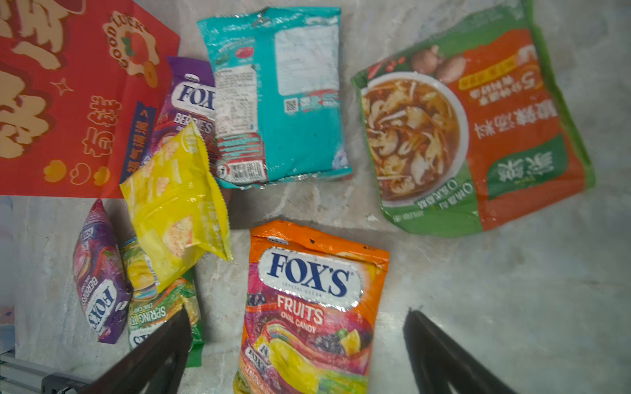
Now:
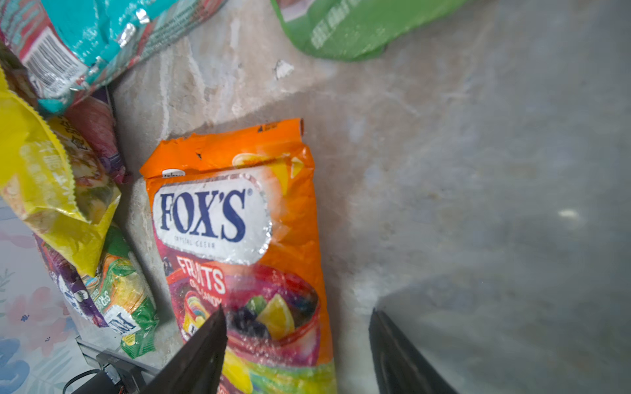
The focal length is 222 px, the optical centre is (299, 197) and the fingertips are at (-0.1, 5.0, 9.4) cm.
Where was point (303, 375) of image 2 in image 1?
[356, 380]
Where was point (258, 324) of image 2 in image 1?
[339, 345]
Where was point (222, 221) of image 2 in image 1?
[330, 283]
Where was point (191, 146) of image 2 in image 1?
[306, 233]
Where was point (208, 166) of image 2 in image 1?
[316, 248]
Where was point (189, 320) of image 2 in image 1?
[262, 341]
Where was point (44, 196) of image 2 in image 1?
[206, 237]
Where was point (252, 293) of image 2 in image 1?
[340, 326]
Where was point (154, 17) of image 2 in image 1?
[318, 175]
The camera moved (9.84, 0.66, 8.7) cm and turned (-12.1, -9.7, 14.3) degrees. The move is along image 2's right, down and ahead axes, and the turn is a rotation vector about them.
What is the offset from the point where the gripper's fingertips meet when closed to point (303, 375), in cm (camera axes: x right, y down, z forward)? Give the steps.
Match in image 1: (356, 380)
Lens distortion: small
Without the rotation = (356, 380) rotated by (12.1, 9.7, -14.3) degrees = (424, 300)
Parallax in x = 424 − 303 = 121 px
Pixels from centre = 424 − 299 = 125 px
Depth = (focal length × move right − pixels from centre × move ahead) / parallax = (222 × 9.84 − 125 × 8.7) / 121 = (2184.48 − 1087.5) / 121 = 1096.98 / 121 = 9.1 cm
Right of the camera ≈ 0.2 cm
Down from the camera ≈ 6.9 cm
Offset = (right, down, depth) − fingertips = (0.2, 6.9, 9.1) − (-0.1, 5.0, 9.4) = (0.3, 1.9, -0.3) cm
Between the fingers? maybe
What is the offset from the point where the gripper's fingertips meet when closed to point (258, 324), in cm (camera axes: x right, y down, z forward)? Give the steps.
Match in image 1: (339, 345)
Lens distortion: small
Without the rotation = (339, 345) rotated by (12.1, 9.7, -14.3) degrees = (401, 274)
Parallax in x = 401 − 258 = 143 px
Pixels from centre = 401 − 299 = 102 px
Depth = (focal length × move right − pixels from centre × move ahead) / parallax = (222 × 9.84 − 102 × 8.7) / 143 = (2184.48 − 887.4) / 143 = 1297.08 / 143 = 9.1 cm
Right of the camera ≈ -1.6 cm
Down from the camera ≈ 4.8 cm
Offset = (right, down, depth) − fingertips = (-1.6, 4.8, 9.1) − (-0.1, 5.0, 9.4) = (-1.5, -0.2, -0.3) cm
Between the fingers? yes
